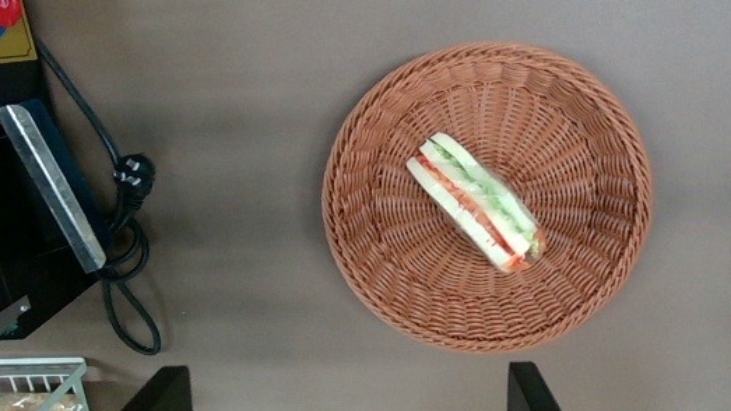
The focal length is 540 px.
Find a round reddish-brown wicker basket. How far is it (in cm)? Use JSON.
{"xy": [380, 269], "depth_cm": 53.8}
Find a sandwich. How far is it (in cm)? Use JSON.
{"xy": [475, 197], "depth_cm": 45.3}
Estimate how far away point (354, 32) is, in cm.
49.5
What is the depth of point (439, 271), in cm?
55.4
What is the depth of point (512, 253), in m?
0.42
